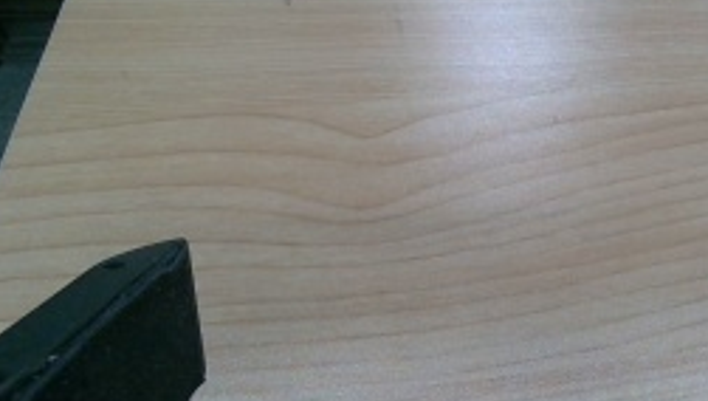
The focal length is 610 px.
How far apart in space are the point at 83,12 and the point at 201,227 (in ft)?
0.336

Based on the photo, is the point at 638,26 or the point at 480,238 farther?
the point at 638,26

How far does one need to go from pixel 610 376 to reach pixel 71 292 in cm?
9.6

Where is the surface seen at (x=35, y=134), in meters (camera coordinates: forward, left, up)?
(0.173, 0.082, 0.017)

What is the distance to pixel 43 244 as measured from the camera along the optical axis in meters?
0.148

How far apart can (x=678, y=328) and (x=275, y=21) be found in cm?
15.0

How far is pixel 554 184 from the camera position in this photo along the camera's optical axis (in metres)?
0.151

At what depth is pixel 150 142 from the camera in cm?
16.9

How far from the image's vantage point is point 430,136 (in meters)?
0.165

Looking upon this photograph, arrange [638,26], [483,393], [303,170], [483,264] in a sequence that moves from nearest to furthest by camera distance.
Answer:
[483,393]
[483,264]
[303,170]
[638,26]

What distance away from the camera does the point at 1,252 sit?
147 millimetres

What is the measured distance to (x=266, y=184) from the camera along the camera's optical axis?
156 mm

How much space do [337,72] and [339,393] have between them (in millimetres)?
100

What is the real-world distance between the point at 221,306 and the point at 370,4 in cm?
11.9

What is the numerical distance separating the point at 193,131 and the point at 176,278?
0.093m

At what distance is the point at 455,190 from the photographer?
0.151 metres

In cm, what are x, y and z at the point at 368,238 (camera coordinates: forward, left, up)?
(14.3, -0.4, -0.9)

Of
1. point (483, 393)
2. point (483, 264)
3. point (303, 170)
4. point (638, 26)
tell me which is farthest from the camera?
point (638, 26)

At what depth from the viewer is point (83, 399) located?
0.214 ft

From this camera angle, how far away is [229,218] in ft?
0.491

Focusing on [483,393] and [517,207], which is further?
[517,207]

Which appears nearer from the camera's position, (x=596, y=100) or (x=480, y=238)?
(x=480, y=238)

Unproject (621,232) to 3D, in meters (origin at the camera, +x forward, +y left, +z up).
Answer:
(0.139, -0.064, -0.008)
